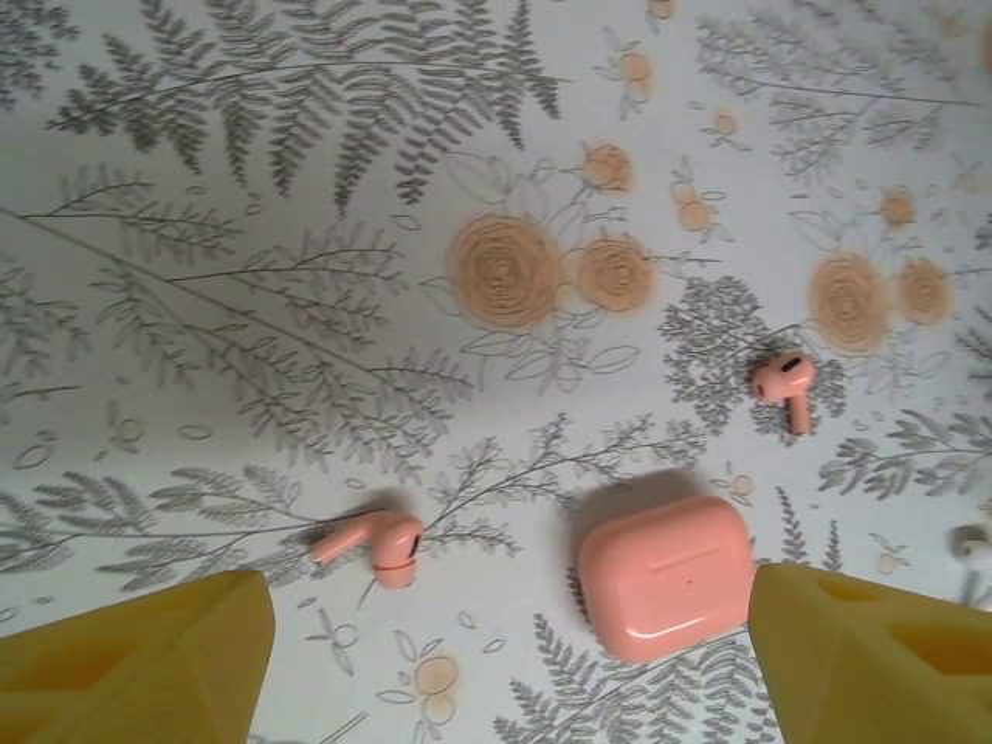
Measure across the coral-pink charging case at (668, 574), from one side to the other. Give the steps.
True span ≈ 4.4 cm
Edges: (648, 508), (689, 644)
Span in pixels = √((689 − 648)² + (644 − 508)²) = 142 px
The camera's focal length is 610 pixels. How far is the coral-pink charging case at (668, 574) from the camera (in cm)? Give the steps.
Depth = focal length × true span / span in pixels = 610 × 4.4 / 142 = 18.9 cm
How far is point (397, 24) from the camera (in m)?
0.204
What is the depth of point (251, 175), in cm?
18.4
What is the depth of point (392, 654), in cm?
18.0
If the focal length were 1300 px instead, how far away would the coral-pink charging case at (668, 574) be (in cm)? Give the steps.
Depth = focal length × true span / span in pixels = 1300 × 4.4 / 142 = 40.3 cm
